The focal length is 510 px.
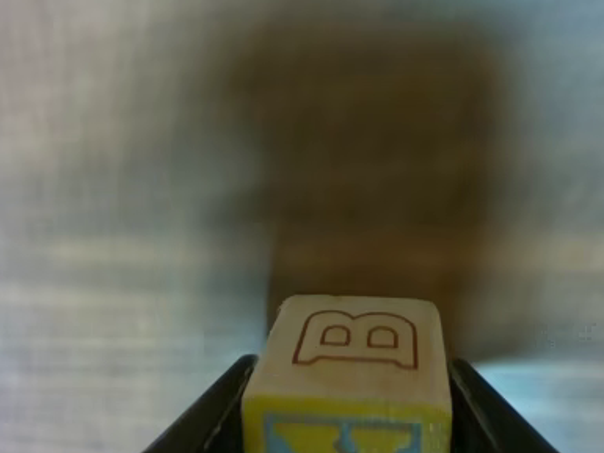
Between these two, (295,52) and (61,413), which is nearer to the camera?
(295,52)

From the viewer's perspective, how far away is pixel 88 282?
0.112m

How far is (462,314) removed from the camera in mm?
96

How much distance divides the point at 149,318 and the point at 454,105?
0.075 m

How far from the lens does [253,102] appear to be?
9.2cm

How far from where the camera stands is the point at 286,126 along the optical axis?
3.60 inches

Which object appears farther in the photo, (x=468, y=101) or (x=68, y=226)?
(x=68, y=226)

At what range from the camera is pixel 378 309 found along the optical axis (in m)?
0.093

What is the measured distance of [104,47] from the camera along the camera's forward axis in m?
0.094

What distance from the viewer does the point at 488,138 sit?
0.085 m

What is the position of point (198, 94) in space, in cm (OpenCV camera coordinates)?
(-1.9, -2.4, 9.4)

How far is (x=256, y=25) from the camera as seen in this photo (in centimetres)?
8.7

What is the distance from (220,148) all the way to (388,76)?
0.034 m

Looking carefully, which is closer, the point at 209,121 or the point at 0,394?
the point at 209,121

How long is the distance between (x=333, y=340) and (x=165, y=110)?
0.169 ft

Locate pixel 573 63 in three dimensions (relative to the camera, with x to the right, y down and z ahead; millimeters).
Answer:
(45, -27, 78)

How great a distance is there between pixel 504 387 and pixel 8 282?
106 mm

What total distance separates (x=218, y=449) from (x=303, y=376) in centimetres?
1.5

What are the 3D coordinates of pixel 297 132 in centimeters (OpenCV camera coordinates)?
(-0.1, -1.7, 9.2)

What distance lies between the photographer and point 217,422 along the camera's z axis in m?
0.071
